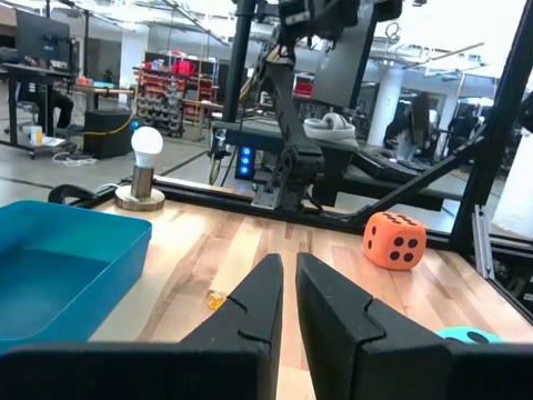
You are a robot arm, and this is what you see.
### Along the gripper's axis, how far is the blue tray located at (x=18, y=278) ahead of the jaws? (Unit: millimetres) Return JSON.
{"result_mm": 262}

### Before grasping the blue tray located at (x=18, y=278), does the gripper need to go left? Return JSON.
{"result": true}

